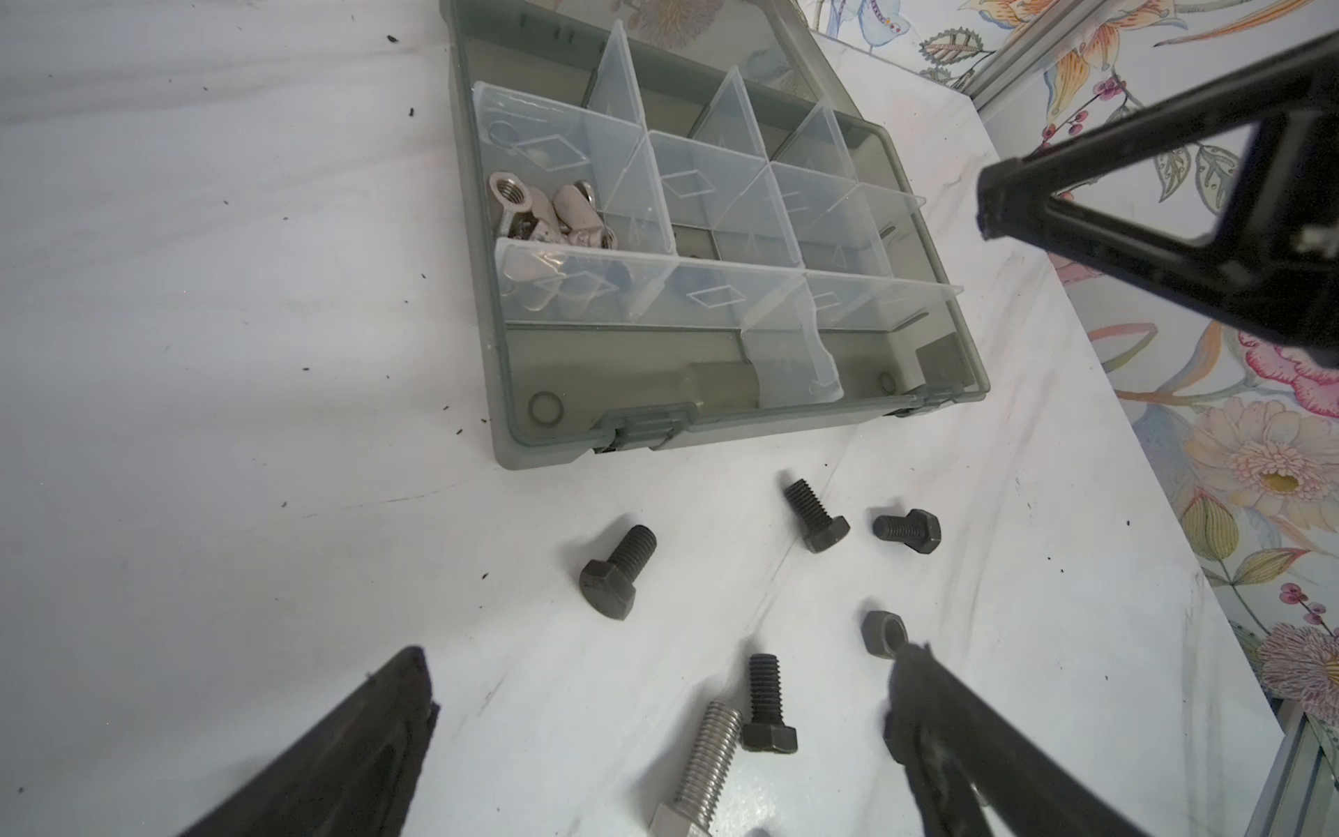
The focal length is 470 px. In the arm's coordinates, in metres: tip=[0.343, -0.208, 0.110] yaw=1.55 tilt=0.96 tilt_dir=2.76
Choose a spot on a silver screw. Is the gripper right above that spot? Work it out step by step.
Silver screw: pixel (685, 809)
Where the gripper would land: (537, 651)
Offset right in the image ≈ 0.054 m
Offset up in the image ≈ -0.049 m
Image right, in the arm's axes = (cos(yaw), sin(yaw)) = (cos(1.55), sin(1.55)) = (0.021, 1.000)
Image up, in the arm's axes = (-sin(yaw), cos(yaw)) = (-1.000, 0.021)
Move = offset right × image right + offset up × image up = 0.054 × (0.021, 1.000) + (-0.049) × (-1.000, 0.021) = (0.050, 0.053) m
Target = tip + move = (0.343, -0.208) + (0.050, 0.053) = (0.393, -0.155) m
Distance to move = √(0.050² + 0.053²) = 0.073 m
Lined up (within 0.02 m)? 0.073 ≥ 0.02, so no
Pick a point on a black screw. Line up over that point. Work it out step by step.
Black screw: pixel (825, 530)
Where the gripper would land: (537, 651)
Offset right in the image ≈ 0.136 m
Offset up in the image ≈ 0.048 m
Image right, in the arm's axes = (cos(yaw), sin(yaw)) = (cos(1.55), sin(1.55)) = (0.021, 1.000)
Image up, in the arm's axes = (-sin(yaw), cos(yaw)) = (-1.000, 0.021)
Move = offset right × image right + offset up × image up = 0.136 × (0.021, 1.000) + 0.048 × (-1.000, 0.021) = (-0.045, 0.137) m
Target = tip + move = (0.343, -0.208) + (-0.045, 0.137) = (0.298, -0.071) m
Distance to move = √((-0.045)² + 0.137²) = 0.144 m
Already lined up (within 0.02 m)? 0.144 ≥ 0.02, so no
